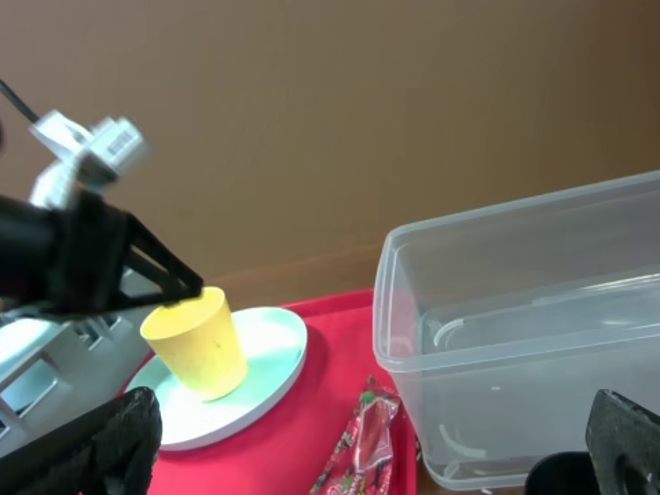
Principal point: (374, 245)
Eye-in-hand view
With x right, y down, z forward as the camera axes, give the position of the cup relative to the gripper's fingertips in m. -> (-0.152, 0.034, 0.268)
